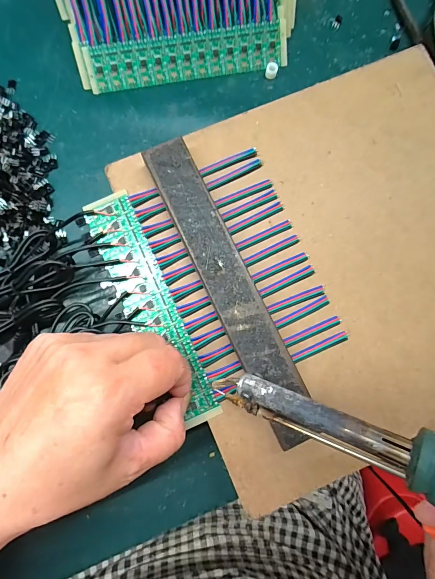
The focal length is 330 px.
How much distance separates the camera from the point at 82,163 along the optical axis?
27.2cm

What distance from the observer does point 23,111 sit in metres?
0.272

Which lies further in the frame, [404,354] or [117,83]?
[117,83]

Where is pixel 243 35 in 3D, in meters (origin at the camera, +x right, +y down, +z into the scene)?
(0.021, -0.207, 0.271)

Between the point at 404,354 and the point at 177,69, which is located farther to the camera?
the point at 177,69

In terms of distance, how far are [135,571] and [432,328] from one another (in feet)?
0.906

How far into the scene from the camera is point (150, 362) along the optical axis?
0.167m

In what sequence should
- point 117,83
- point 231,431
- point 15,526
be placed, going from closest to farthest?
1. point 15,526
2. point 231,431
3. point 117,83

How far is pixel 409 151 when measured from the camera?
0.242 m

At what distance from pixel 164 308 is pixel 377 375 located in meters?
0.148

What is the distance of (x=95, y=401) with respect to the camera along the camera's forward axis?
0.142 m

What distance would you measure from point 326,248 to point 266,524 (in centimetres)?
23.3

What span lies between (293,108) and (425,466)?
0.234 meters

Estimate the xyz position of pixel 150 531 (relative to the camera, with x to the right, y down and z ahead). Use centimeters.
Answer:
(-4.9, 17.5, 24.1)

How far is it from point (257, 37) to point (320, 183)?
0.141 meters

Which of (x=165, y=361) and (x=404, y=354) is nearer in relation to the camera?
(x=165, y=361)

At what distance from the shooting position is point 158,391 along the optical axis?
165 millimetres

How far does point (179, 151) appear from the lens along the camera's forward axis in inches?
8.72

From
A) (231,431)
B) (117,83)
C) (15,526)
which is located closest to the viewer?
(15,526)

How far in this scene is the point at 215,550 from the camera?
0.829ft

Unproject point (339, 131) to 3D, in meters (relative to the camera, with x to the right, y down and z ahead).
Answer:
(0.090, -0.117, 0.246)

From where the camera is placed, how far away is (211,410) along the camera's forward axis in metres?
0.217

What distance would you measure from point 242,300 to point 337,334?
70mm
